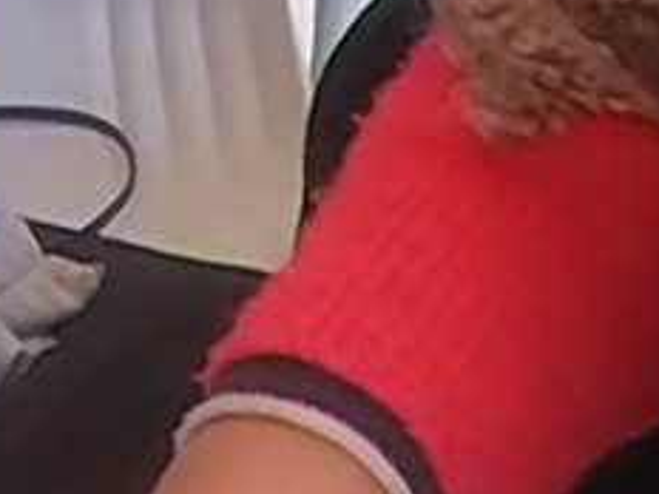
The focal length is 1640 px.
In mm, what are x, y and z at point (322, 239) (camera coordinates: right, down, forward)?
(-2, -1, 338)

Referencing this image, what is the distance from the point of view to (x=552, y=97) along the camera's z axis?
0.326 meters

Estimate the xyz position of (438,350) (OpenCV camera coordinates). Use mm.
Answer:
(19, 19, 301)

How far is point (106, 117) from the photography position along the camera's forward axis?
0.656 m

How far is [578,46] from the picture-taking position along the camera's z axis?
330 millimetres

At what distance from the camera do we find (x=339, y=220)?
341 mm

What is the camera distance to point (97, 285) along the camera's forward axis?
53.7 cm

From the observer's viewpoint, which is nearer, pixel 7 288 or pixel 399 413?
pixel 399 413

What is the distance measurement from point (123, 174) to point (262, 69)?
0.076m

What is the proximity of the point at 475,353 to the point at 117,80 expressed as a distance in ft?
1.234

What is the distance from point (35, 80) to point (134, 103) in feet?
0.138

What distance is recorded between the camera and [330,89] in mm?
510

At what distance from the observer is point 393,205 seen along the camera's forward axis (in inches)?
12.98

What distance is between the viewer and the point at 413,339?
11.78 inches

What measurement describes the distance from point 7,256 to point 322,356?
25.4 centimetres

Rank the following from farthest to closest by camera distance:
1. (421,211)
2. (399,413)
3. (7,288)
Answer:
1. (7,288)
2. (421,211)
3. (399,413)

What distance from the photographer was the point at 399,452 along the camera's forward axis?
0.289 metres

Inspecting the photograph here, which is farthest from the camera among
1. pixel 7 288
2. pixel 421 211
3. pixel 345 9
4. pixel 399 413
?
pixel 345 9

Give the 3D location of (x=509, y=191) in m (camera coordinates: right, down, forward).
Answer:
(0.035, -0.011, 0.323)

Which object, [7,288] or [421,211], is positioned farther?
[7,288]

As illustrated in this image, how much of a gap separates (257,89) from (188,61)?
41 mm

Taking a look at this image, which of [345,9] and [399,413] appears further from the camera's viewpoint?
[345,9]

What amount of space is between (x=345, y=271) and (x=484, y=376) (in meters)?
0.033
